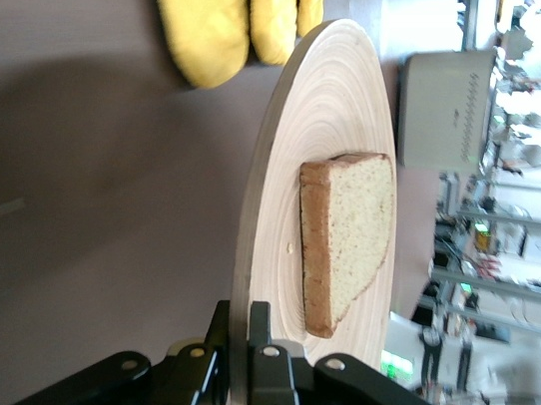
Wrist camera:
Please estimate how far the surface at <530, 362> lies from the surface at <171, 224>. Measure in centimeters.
92.3
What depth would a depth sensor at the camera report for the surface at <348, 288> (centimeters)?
27.5
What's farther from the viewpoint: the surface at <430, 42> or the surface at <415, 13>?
surface at <430, 42>
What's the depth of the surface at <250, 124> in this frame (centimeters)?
38.5
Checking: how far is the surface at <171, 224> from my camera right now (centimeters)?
31.5
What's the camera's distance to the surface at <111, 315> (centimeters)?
27.9
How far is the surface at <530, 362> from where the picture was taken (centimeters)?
86.7
